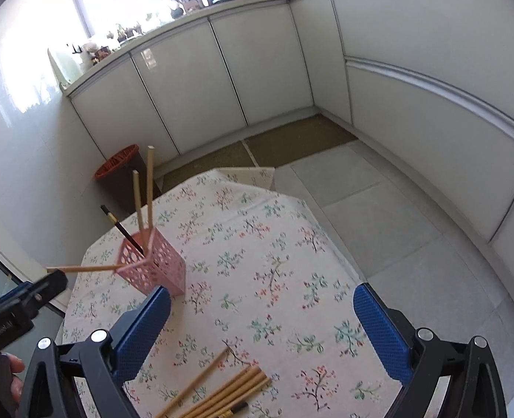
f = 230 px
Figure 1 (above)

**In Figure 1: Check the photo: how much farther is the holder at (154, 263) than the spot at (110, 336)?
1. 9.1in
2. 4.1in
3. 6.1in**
1.

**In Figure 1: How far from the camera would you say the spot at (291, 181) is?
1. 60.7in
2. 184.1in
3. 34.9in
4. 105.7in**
3.

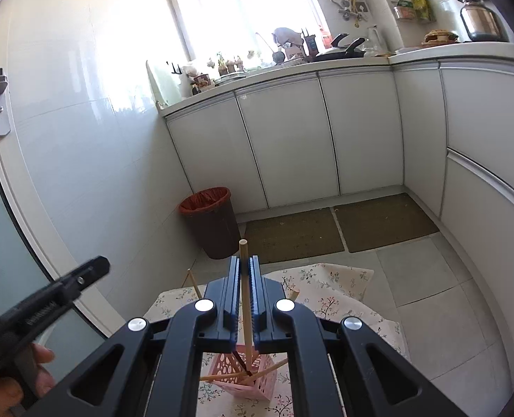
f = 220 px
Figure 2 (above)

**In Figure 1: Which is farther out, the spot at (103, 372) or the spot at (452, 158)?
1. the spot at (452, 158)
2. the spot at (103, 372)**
1.

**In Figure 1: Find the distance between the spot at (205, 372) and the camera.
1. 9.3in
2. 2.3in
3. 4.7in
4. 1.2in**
1.

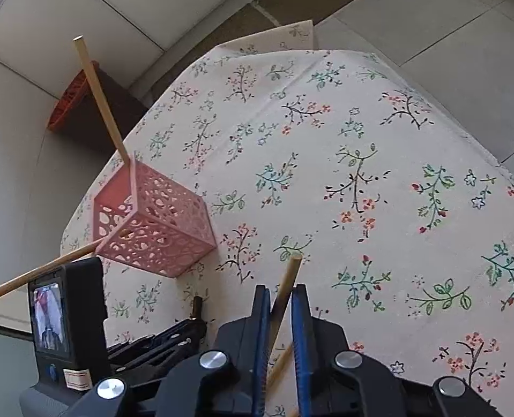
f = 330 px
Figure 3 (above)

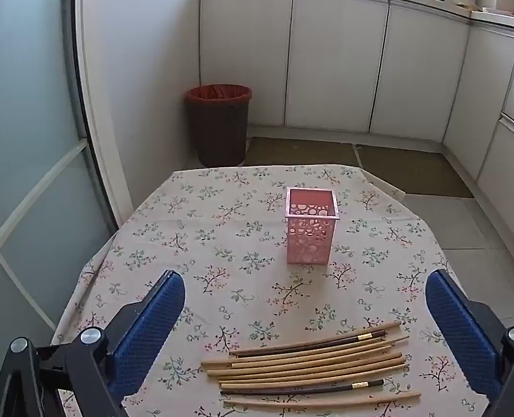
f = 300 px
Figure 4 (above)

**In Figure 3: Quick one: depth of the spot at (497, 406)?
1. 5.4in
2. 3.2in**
1.

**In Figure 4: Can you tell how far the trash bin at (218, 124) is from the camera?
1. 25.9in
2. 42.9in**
2.

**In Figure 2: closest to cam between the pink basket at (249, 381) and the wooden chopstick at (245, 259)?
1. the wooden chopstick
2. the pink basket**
1.

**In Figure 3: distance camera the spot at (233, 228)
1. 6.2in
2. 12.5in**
2.

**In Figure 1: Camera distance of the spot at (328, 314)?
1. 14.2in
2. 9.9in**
2.

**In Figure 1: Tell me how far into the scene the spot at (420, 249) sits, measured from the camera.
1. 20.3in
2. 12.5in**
1.

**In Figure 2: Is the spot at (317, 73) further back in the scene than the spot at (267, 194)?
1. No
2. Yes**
1.

